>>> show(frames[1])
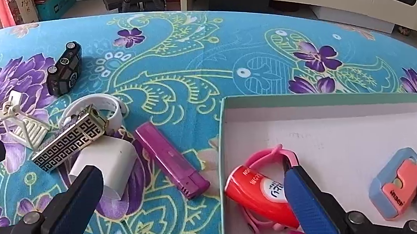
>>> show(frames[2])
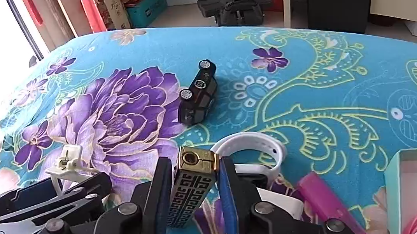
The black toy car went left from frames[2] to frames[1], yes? yes
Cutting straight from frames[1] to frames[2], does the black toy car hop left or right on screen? right
